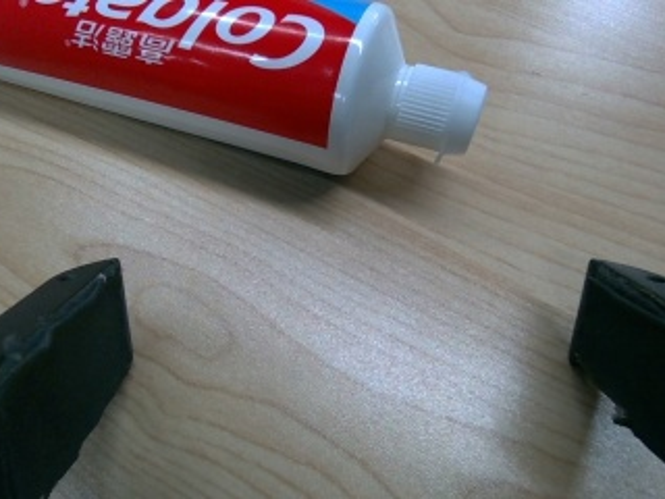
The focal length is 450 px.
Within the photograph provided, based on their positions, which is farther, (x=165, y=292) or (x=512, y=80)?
(x=512, y=80)

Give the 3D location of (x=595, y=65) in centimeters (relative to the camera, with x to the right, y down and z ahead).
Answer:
(7.9, -5.6, 14.0)

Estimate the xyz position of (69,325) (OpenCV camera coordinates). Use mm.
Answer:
(-39, 11, 64)

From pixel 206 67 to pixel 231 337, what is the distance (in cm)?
5.8

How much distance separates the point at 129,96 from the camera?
103 mm

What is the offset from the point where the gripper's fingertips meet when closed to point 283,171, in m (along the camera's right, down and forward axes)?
(-0.016, -0.029, 0.006)

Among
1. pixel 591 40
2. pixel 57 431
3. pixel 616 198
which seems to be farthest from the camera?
pixel 591 40

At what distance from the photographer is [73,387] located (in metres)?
0.065

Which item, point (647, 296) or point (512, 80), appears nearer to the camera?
point (647, 296)

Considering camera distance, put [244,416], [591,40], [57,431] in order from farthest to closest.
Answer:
[591,40] > [244,416] > [57,431]

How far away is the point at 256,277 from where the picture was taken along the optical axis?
10.5cm

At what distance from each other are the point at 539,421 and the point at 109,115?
5.20 inches

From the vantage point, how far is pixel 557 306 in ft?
0.345

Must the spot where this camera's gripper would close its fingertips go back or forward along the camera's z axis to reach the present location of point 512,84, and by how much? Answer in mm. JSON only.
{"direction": "forward", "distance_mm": 23}

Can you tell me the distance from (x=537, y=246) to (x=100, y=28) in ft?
0.371

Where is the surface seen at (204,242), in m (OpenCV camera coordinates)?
(-0.031, -0.002, 0.109)

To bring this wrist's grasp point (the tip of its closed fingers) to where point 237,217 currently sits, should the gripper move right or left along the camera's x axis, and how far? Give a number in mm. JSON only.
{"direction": "left", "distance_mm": 26}

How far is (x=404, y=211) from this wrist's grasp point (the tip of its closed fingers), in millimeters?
24

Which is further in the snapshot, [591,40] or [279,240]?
[591,40]

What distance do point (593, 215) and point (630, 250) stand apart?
0.038ft

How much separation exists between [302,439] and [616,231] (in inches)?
3.55

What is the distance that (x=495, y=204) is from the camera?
0.116 m

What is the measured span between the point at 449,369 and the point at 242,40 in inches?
3.20

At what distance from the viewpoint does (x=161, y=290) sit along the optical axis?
10.3 centimetres

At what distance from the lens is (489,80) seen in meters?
0.136

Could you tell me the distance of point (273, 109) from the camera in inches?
3.66

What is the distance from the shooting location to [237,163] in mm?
119
